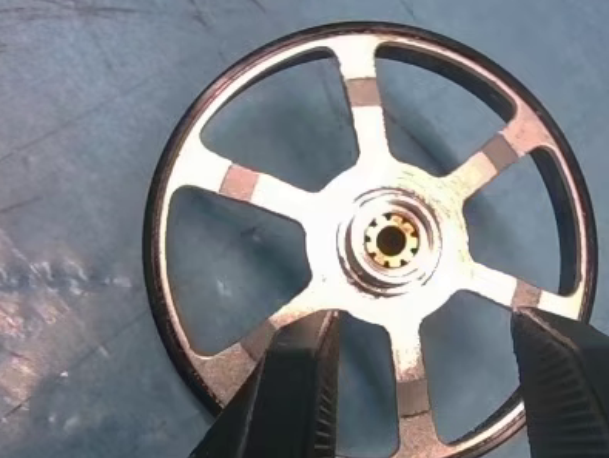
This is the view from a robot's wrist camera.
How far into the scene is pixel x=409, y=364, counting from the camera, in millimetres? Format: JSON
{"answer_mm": 107}
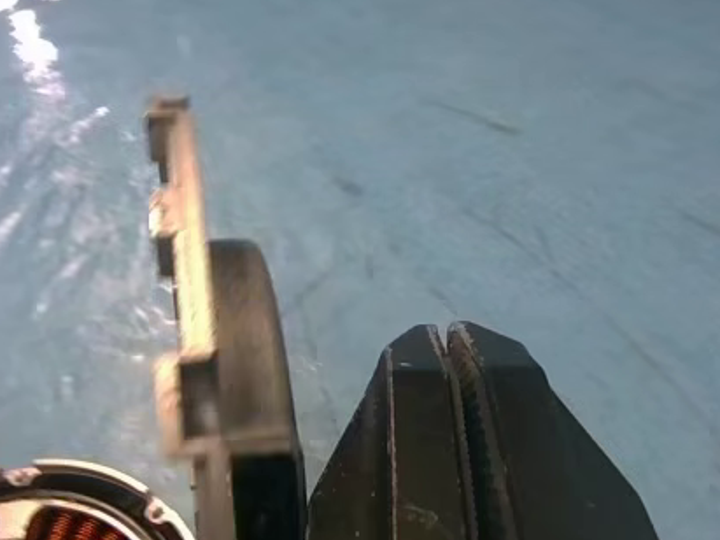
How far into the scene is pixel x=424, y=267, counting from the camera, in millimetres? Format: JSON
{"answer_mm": 220}
